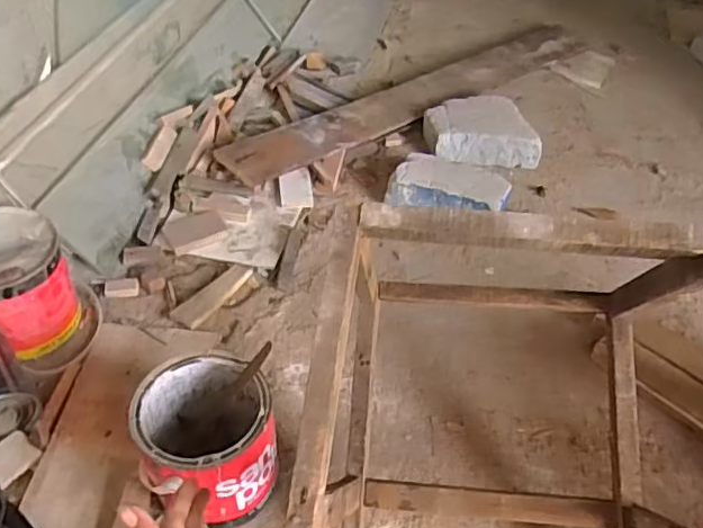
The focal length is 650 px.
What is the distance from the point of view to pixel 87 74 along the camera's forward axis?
1.12 m

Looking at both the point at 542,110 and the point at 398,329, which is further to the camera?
the point at 542,110

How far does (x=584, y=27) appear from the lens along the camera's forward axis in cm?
171.7

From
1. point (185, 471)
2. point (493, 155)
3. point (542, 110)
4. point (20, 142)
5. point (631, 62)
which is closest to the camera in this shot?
point (185, 471)

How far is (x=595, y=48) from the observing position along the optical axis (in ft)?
5.42

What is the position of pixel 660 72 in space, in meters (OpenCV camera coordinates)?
(0.767, -0.474, 1.596)

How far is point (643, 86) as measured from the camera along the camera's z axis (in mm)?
1549

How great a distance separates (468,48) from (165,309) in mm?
1052

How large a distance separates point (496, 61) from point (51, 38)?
3.236 feet

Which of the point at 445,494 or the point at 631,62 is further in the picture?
the point at 631,62

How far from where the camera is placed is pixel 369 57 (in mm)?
1561

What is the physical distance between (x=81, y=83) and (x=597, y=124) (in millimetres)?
1057

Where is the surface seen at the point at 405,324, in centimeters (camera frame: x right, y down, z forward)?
(8.4, 9.4, 100.0)

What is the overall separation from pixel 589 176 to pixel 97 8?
988mm

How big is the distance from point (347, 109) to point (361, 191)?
0.676ft

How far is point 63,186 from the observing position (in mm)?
1018

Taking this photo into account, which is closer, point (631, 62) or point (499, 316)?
point (499, 316)

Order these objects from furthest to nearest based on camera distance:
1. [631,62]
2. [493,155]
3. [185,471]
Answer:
[631,62]
[493,155]
[185,471]

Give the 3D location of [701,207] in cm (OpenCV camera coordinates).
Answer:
(67.5, -10.9, 124.1)

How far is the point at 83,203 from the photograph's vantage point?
1036 mm

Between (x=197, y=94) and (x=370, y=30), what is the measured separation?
0.57 m

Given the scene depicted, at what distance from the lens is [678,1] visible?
6.187 feet

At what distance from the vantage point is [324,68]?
151.1 centimetres
